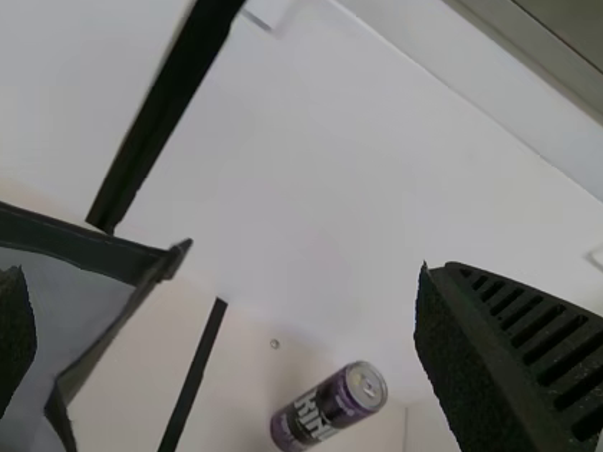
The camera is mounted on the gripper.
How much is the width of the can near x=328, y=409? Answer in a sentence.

The can near x=328, y=409 is roughly 5.4 cm across.

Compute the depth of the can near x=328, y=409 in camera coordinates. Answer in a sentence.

Looking through the camera, the can near x=328, y=409 is about 59.7 cm away.

